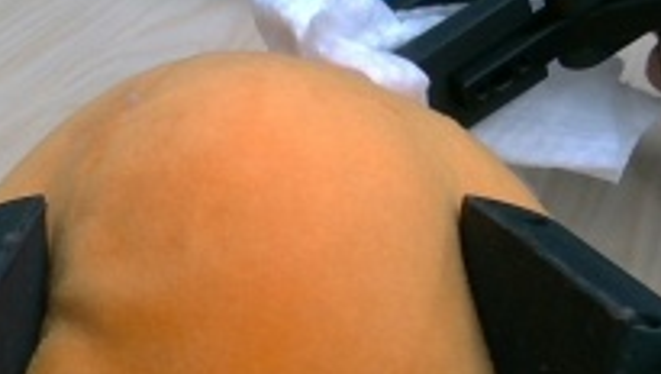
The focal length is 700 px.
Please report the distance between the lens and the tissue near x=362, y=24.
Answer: Maybe 6.0 inches.
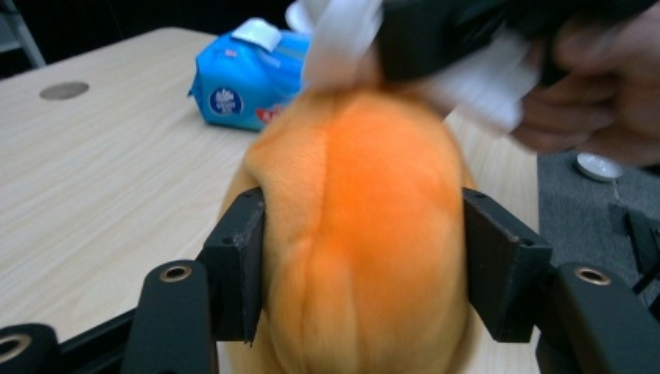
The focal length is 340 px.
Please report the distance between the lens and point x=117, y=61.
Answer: Maybe 18.4 inches.
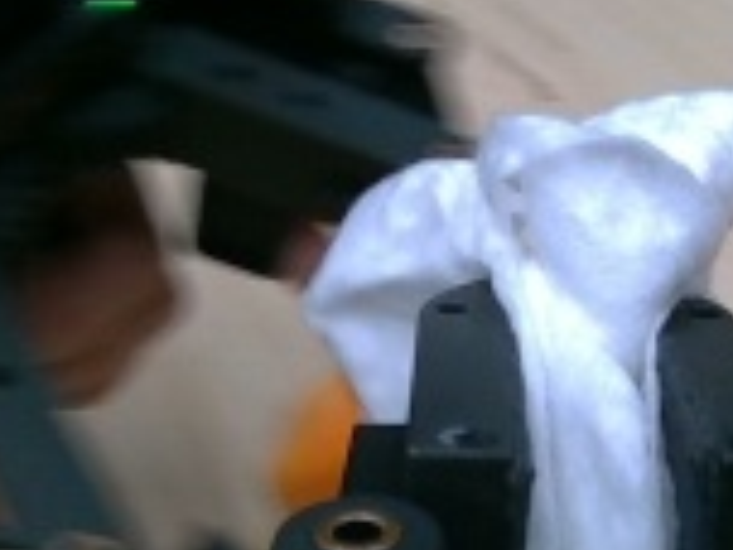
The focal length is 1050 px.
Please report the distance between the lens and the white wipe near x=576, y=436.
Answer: Maybe 3.3 inches.
